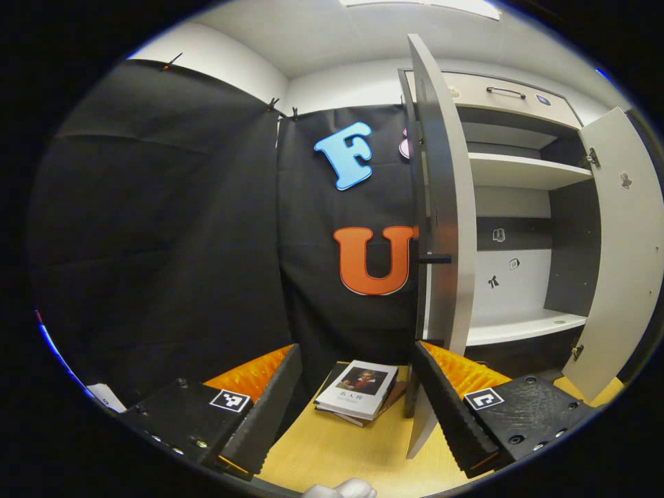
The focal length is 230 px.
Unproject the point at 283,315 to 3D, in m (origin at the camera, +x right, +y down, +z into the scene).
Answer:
(-0.207, 0.306, 0.864)

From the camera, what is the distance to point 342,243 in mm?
883

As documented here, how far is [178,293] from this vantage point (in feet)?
1.73

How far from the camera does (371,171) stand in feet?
2.77

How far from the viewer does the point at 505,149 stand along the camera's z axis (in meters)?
0.49

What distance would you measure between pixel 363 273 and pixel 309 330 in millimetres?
393

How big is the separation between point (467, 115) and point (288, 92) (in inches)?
58.78

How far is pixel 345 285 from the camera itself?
885 mm

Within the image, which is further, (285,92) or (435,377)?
(285,92)

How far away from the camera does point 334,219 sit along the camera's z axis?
892 mm

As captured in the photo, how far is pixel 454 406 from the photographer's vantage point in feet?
0.19

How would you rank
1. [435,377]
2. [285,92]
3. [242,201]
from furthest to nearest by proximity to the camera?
[285,92] → [242,201] → [435,377]

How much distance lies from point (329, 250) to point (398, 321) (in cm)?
44.2

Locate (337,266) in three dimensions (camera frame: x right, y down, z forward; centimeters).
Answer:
(2.3, 8.1, 89.4)

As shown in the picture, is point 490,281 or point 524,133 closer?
point 524,133

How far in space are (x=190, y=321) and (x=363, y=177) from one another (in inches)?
34.09

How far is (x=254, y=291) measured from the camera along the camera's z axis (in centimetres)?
76.7
